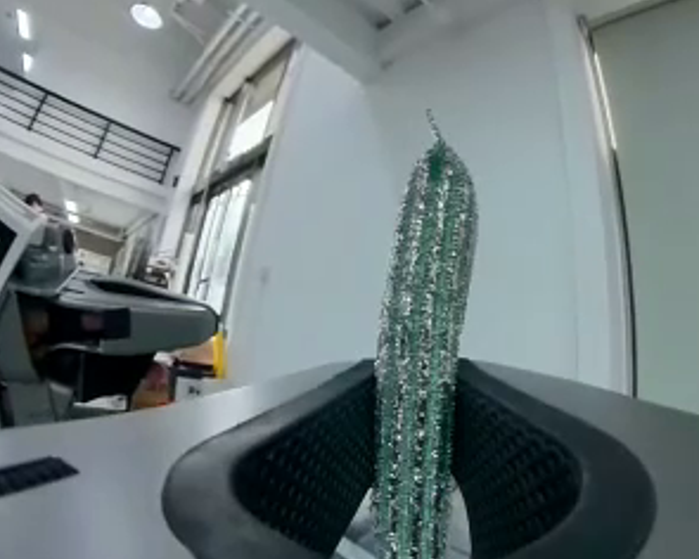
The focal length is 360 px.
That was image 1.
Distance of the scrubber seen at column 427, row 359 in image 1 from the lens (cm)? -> The camera depth at the scrubber seen at column 427, row 359 in image 1 is 10 cm.
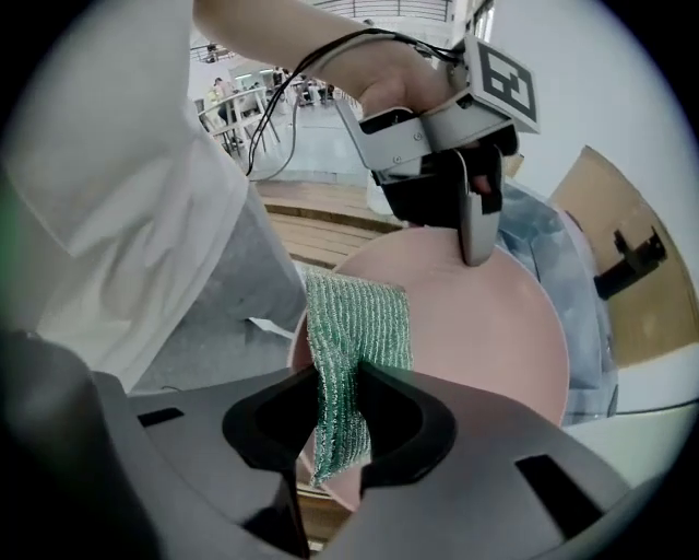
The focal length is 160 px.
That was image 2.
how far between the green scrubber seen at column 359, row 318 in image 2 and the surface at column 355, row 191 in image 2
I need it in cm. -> The vector from the green scrubber seen at column 359, row 318 in image 2 to the surface at column 355, row 191 in image 2 has a length of 123 cm.
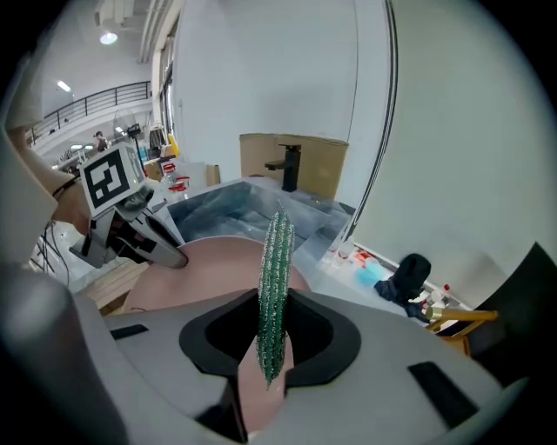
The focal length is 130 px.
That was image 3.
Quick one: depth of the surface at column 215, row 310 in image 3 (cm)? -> From the look of it, the surface at column 215, row 310 in image 3 is 6 cm from the camera.
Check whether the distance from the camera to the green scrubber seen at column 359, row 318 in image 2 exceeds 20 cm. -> no
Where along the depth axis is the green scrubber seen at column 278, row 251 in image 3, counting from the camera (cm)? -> From the lens, the green scrubber seen at column 278, row 251 in image 3 is about 10 cm away.
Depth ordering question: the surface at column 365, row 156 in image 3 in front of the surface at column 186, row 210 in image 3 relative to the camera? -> yes
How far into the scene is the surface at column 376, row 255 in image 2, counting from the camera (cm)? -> The depth of the surface at column 376, row 255 in image 2 is 14 cm.
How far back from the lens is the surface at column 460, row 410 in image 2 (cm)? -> Relative to the camera, the surface at column 460, row 410 in image 2 sits at a depth of 4 cm.
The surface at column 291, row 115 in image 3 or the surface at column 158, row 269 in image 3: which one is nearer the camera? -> Looking at the surface at column 291, row 115 in image 3 and the surface at column 158, row 269 in image 3, what sits nearer the lens is the surface at column 158, row 269 in image 3.
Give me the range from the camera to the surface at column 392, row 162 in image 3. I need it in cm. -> From the look of it, the surface at column 392, row 162 in image 3 is 45 cm from the camera.
